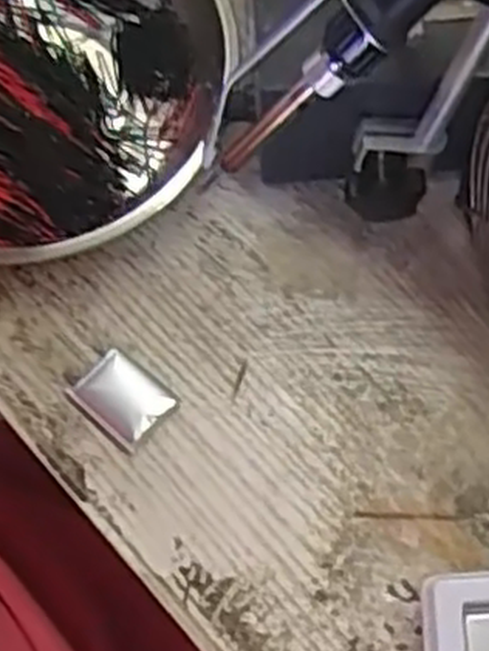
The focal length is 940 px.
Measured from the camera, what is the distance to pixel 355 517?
382mm

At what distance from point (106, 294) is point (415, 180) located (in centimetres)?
14.2

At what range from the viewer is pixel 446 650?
34.0cm

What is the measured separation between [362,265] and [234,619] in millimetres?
165

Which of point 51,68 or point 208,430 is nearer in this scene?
point 208,430

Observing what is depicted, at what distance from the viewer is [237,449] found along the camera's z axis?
0.40 meters

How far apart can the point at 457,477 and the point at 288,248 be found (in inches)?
4.97

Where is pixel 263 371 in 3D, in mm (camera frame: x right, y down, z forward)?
(8, 20, 407)

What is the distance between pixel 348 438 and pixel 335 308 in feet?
0.19

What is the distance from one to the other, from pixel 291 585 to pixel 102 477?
0.299 feet

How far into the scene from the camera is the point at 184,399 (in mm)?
402

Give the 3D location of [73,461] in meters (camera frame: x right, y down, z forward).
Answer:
(-0.072, 0.057, 0.394)

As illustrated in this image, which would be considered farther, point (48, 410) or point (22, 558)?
point (22, 558)

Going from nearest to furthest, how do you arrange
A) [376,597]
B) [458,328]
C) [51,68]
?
[376,597], [458,328], [51,68]

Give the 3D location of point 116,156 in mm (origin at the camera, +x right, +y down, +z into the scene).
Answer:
(-57, -75, 441)

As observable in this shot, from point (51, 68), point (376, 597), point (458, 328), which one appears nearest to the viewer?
point (376, 597)

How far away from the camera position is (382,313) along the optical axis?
1.363 ft

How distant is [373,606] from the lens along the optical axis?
0.37m

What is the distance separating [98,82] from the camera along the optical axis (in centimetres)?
45.8

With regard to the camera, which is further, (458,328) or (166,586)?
(458,328)

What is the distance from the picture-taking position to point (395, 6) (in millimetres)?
286

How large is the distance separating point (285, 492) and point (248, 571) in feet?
0.12

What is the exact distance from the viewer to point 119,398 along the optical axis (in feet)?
1.30
